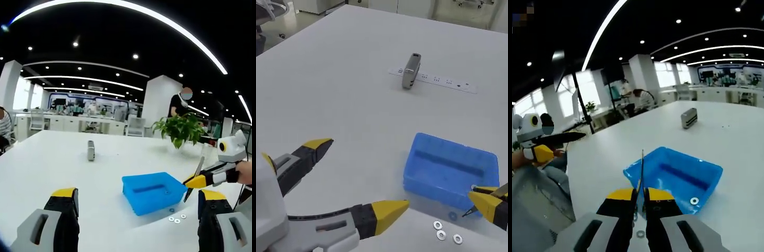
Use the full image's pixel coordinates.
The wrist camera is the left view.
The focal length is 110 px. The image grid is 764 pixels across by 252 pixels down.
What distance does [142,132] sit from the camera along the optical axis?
3097mm

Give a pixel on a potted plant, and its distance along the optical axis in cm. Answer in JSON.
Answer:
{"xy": [182, 129], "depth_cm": 64.8}

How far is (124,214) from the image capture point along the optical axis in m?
0.202

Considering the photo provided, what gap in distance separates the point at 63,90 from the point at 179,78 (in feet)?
18.783

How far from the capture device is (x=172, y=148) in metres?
0.945

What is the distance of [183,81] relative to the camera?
3.255 metres

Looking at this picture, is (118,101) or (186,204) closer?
(186,204)

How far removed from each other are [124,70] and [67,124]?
8.797 feet

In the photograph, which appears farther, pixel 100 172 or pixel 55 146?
pixel 55 146

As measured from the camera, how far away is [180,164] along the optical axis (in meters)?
0.569

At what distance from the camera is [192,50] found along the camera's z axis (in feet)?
5.534

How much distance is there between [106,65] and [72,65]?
1403 mm

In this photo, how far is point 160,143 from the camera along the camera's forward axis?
3.575 feet

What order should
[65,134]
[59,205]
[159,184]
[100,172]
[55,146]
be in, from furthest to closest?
[65,134]
[55,146]
[100,172]
[159,184]
[59,205]

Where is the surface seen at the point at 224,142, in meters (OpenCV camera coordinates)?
(0.234, 0.034, 0.183)

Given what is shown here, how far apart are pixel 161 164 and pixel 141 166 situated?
12.9 centimetres

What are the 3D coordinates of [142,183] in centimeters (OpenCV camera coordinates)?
(4.9, 18.0, 31.2)

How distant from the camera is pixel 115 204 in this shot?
23.3cm
